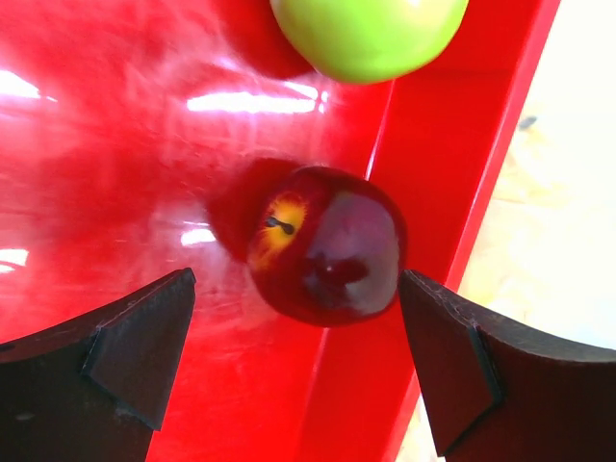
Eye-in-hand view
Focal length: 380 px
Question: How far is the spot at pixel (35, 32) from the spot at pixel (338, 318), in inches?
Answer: 6.5in

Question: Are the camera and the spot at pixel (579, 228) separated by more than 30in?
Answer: no

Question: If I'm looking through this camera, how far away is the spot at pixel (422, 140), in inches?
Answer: 8.0in

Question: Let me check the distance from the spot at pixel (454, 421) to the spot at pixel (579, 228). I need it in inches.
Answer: 16.0in

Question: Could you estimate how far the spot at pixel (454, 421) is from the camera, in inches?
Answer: 3.8in

